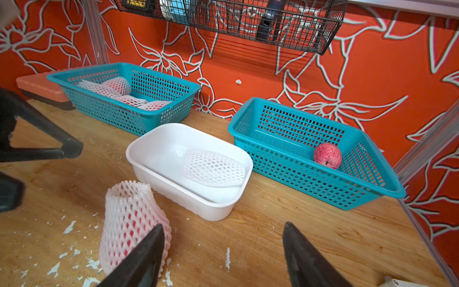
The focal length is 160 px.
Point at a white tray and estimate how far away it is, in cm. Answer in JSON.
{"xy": [155, 153], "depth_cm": 40.0}
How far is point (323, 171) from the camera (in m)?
0.323
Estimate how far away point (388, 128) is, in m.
0.493
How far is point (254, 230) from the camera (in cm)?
30.2
